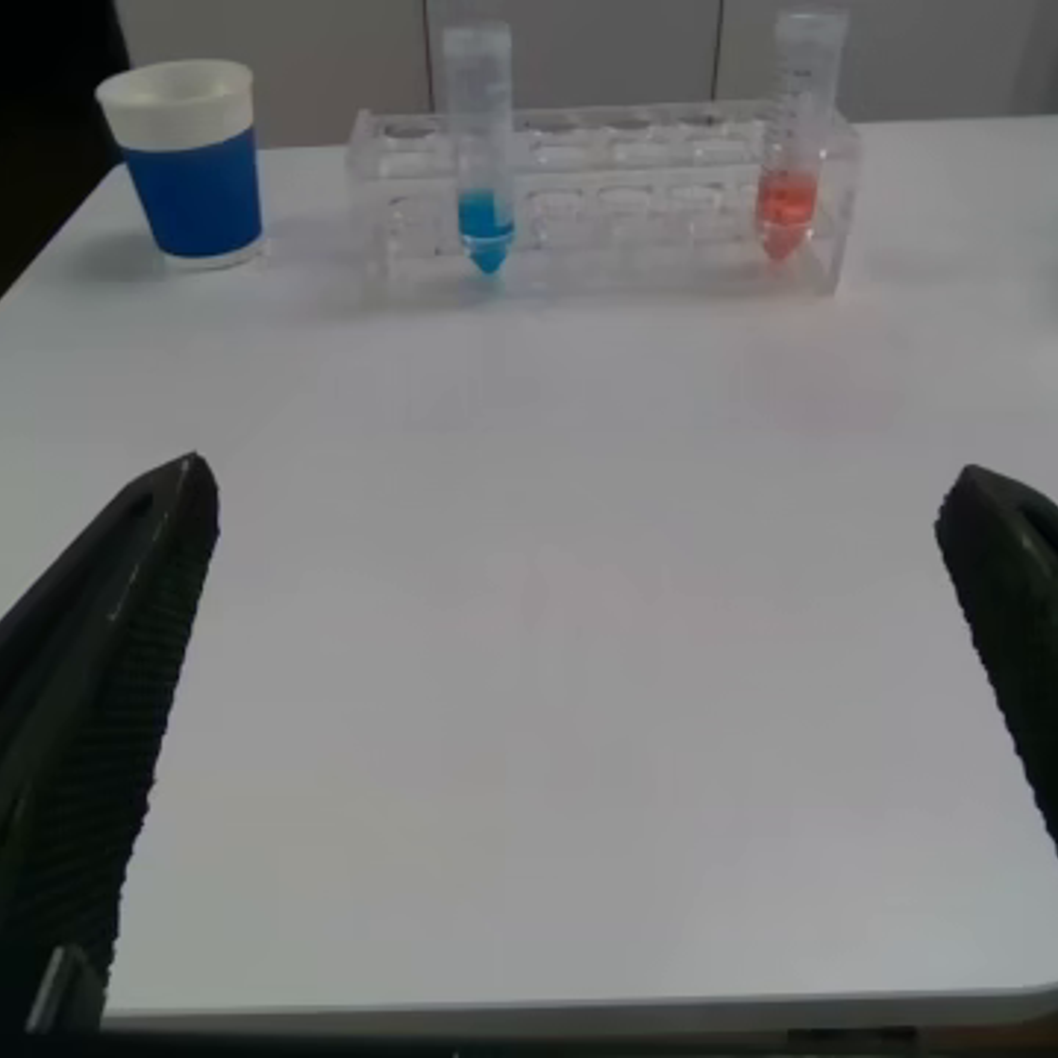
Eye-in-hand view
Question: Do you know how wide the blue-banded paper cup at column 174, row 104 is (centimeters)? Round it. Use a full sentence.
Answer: A gripper closing on the blue-banded paper cup at column 174, row 104 needs an opening of about 7 cm.

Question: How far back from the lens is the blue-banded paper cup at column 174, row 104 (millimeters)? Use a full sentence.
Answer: The depth of the blue-banded paper cup at column 174, row 104 is 457 mm.

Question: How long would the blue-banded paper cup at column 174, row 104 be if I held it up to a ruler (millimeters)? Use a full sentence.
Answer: At full length, the blue-banded paper cup at column 174, row 104 measures close to 104 mm.

